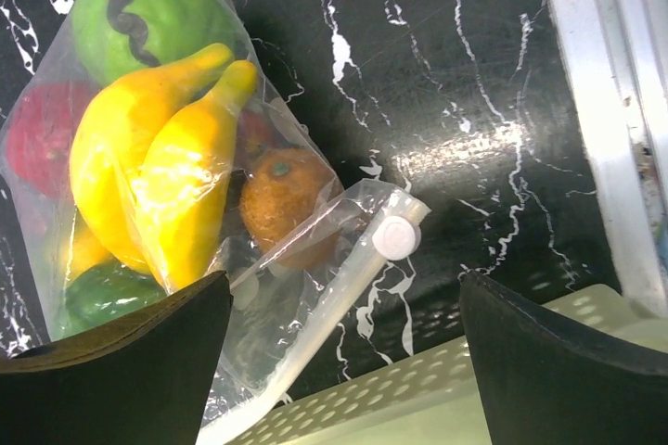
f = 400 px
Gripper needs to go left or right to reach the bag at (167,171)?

From what I can see, left.

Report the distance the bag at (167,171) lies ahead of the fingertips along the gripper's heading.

Close to 41 millimeters.

